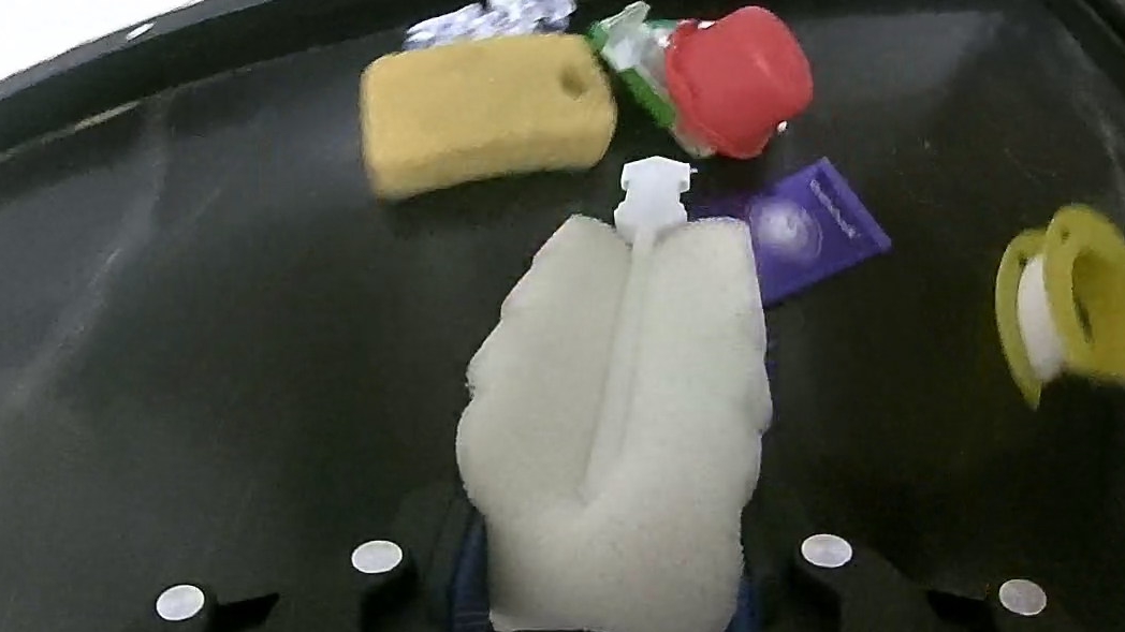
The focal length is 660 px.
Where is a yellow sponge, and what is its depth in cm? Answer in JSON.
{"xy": [497, 105], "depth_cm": 26.4}
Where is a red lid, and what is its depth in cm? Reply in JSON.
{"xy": [736, 72], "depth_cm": 24.4}
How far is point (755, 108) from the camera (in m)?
0.247
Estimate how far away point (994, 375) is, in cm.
25.5
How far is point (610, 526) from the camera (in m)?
0.083
